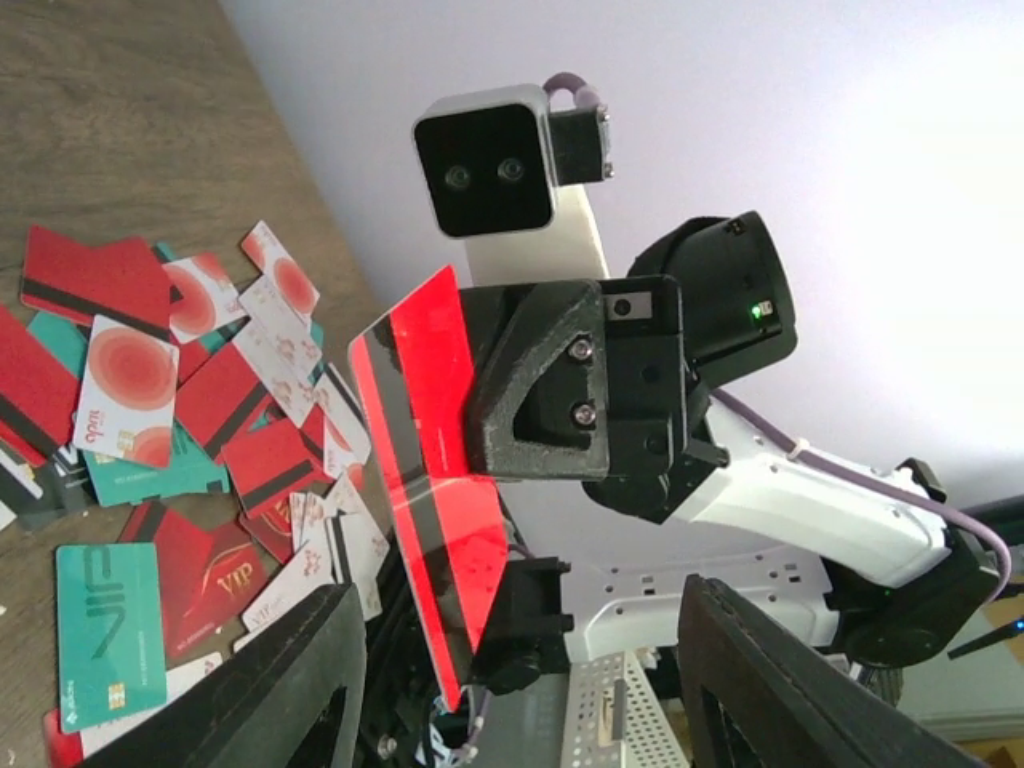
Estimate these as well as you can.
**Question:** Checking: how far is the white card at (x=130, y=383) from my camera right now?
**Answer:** approximately 369 mm

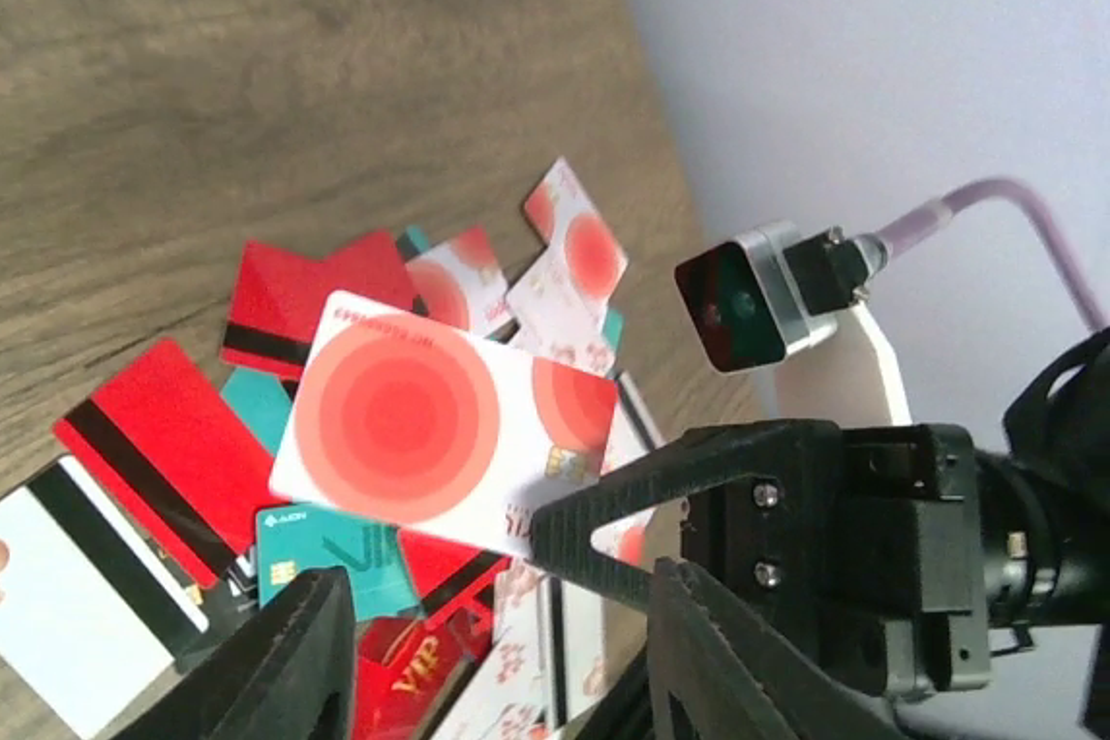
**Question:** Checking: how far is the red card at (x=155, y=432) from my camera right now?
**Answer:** approximately 288 mm

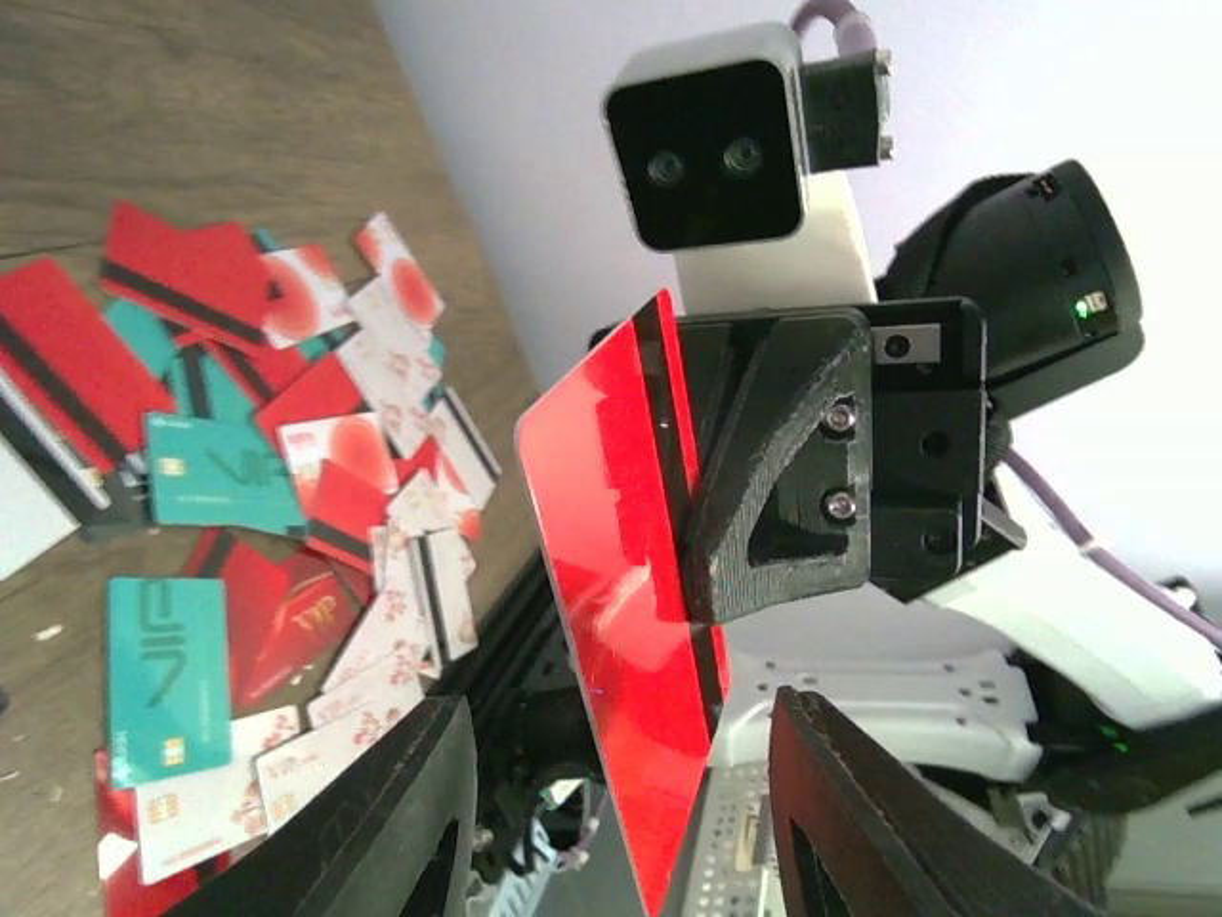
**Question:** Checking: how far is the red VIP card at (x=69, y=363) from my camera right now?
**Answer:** approximately 322 mm

